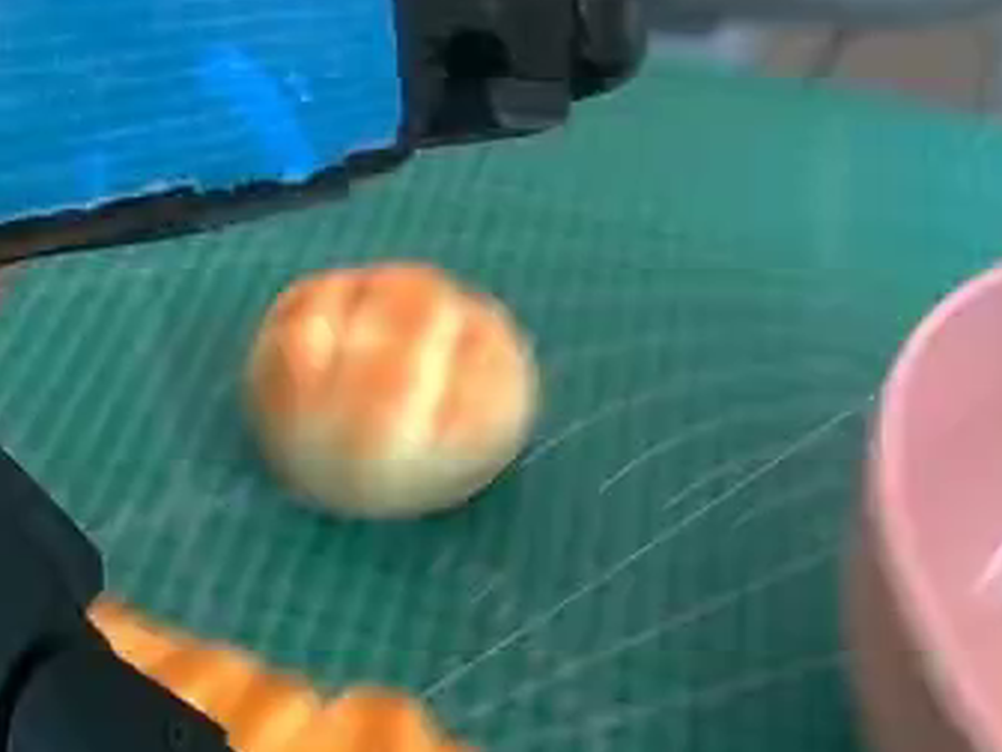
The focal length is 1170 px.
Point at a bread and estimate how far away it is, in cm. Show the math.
Location: (392, 377)
Endpoints: (248, 408), (535, 372)
Span in pixels = sqrt((535 - 248)**2 + (408 - 372)**2) = 289 px
Real span ~ 7.7 cm
Depth = focal length * real span / span in pixels = 1170 * 7.7 / 289 = 31.2 cm
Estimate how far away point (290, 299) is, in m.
0.316
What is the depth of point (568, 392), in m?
0.360
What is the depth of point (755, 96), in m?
0.467
